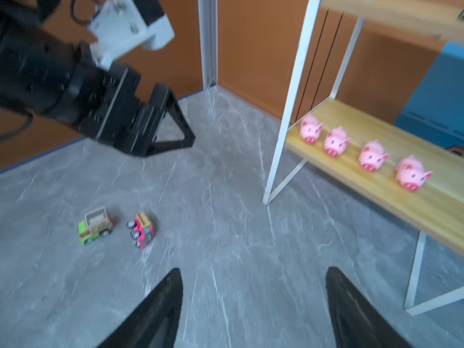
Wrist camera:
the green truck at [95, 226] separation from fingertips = 34.6 cm
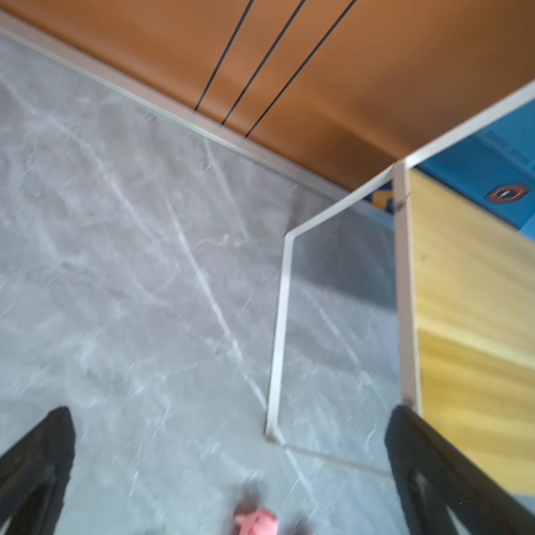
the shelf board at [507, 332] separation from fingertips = 26.4 cm
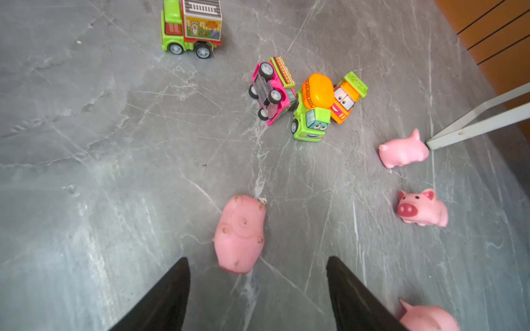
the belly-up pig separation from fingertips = 2.2 cm
